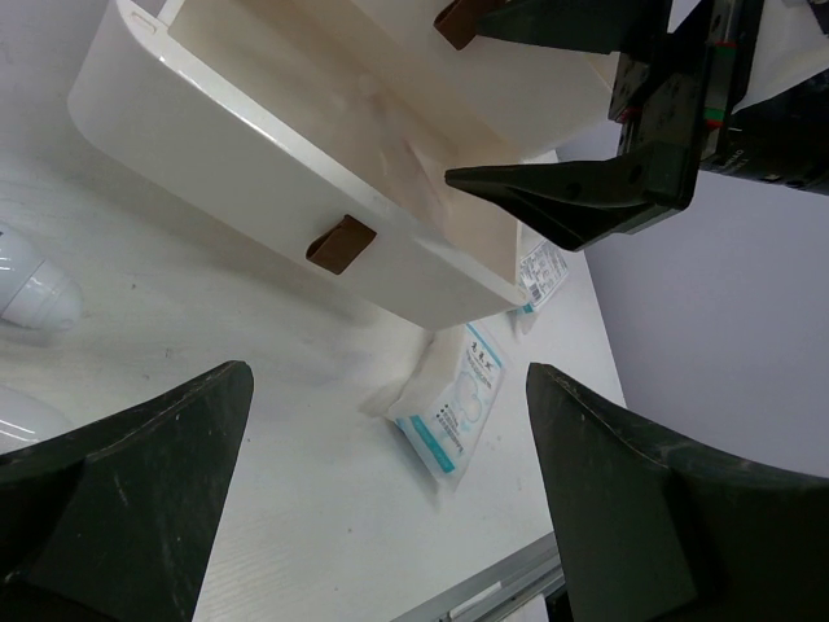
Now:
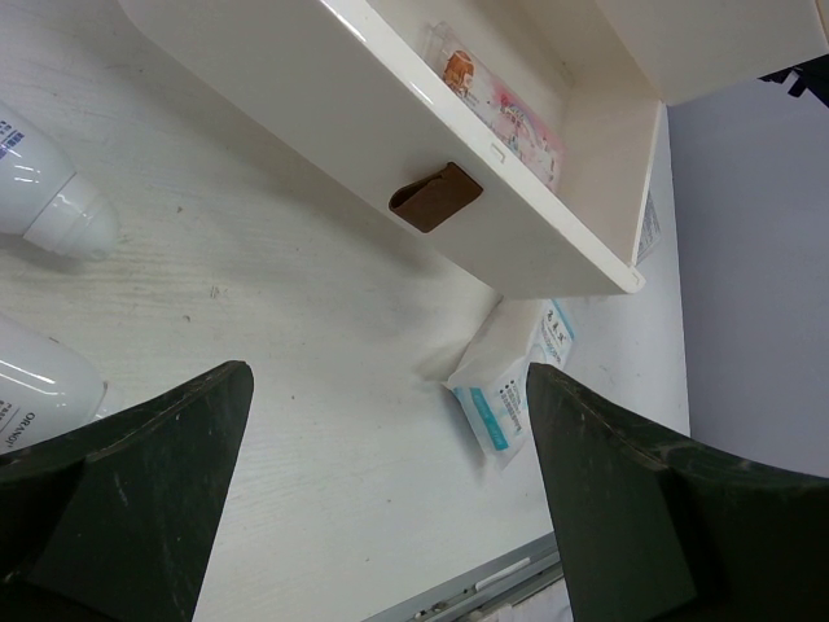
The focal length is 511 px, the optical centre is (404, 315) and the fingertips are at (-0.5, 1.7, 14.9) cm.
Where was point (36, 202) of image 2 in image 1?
[13, 286]
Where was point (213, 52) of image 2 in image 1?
[151, 155]
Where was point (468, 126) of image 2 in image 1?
[352, 185]
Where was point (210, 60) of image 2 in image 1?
[150, 161]
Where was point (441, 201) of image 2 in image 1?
[344, 246]
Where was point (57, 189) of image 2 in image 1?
[30, 274]
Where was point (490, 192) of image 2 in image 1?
[382, 234]
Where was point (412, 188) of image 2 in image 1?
[321, 239]
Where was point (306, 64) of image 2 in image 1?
[221, 153]
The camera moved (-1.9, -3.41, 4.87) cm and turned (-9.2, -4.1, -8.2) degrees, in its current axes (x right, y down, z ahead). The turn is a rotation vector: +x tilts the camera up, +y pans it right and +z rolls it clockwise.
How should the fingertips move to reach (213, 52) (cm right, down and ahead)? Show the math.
In image 1: (151, 155)
Lens distortion: small
Without the rotation = (151, 155) rotated by (9.2, 4.1, 8.2) degrees = (211, 32)
Shift in y = 32 - 52 = -20 px
Pixels from centre = 32 - 315 = -283 px
Depth = (focal length * move down - pixels from centre * move ahead) / shift = (511 * (-3.41) - (-283) * 4.87) / (-20) = (-1742.51 - (-1378.21)) / (-20) = -364.3 / (-20) = 18.2 cm
Right of the camera: about -7.0 cm
Down from the camera: about -9.5 cm
Offset = (right, down, depth) - fingertips = (-7.0, -9.5, 18.2) - (-0.5, 1.7, 14.9) = (-6.5, -11.2, 3.3) cm
If I closed now, would that point be between the fingertips? no
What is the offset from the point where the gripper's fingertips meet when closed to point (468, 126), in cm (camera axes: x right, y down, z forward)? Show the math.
In image 1: (352, 185)
Lens distortion: small
Without the rotation = (352, 185) rotated by (9.2, 4.1, 8.2) degrees = (413, 90)
Shift in x = 413 - 468 = -55 px
Pixels from centre = 413 - 404 = 9 px
Depth = (focal length * move right - pixels from centre * move ahead) / shift = (511 * (-1.9) - 9 * 4.87) / (-55) = (-970.9 - 43.83) / (-55) = -1014.73 / (-55) = 18.4 cm
Right of the camera = (x - centre x) * depth / focal length = (468 - 404) * 18.4 / 511 = 2.3 cm
Down from the camera = (y - centre y) * depth / focal length = (126 - 315) * 18.4 / 511 = -6.8 cm
Offset = (right, down, depth) - fingertips = (2.3, -6.8, 18.4) - (-0.5, 1.7, 14.9) = (2.8, -8.5, 3.5) cm
If I closed now, would that point be between the fingertips? no
